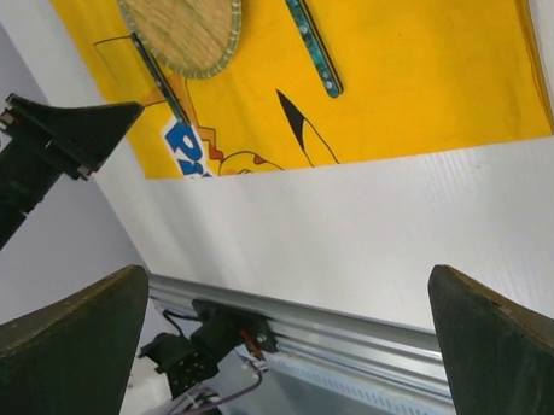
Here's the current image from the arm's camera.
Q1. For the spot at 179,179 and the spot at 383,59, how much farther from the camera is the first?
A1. ~30.9cm

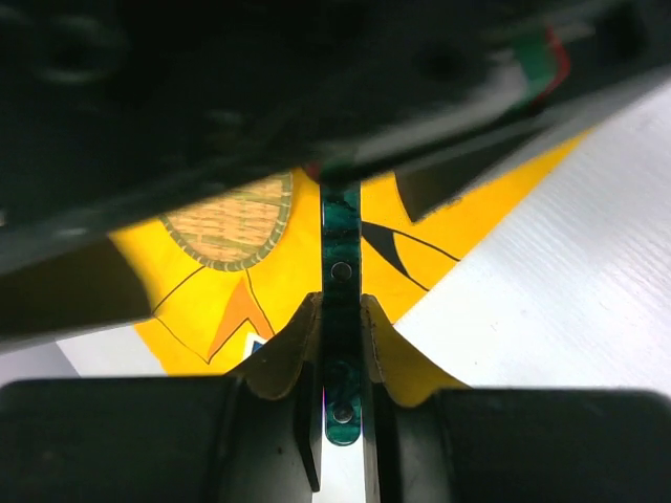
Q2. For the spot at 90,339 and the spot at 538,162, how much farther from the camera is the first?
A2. ~36.1cm

